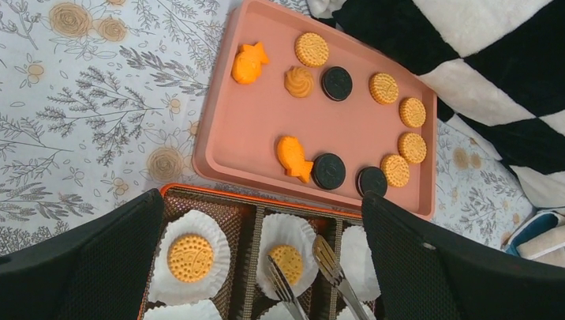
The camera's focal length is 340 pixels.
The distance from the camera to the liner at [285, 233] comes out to 41.3 cm.
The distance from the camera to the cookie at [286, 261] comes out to 40.1 cm.
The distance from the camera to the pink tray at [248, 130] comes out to 40.2 cm.
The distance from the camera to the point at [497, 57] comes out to 41.5 cm.
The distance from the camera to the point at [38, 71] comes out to 32.3 cm.
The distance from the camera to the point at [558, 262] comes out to 61.4 cm.
